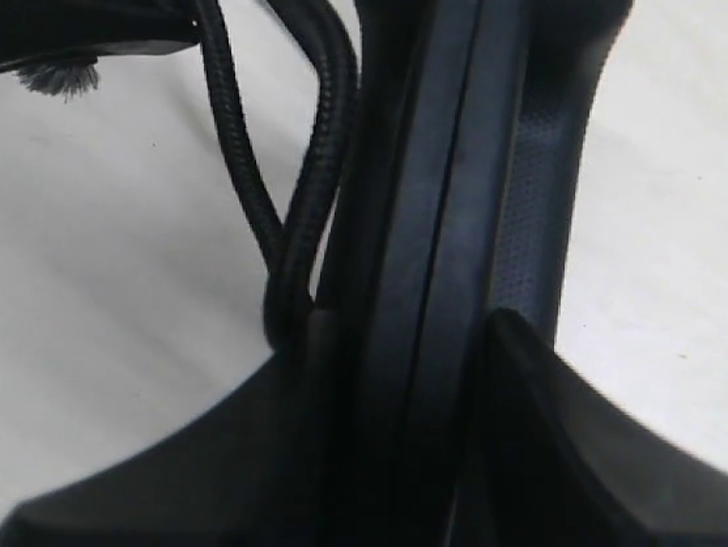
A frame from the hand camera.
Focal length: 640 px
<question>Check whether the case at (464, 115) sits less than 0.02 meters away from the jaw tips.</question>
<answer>No.</answer>
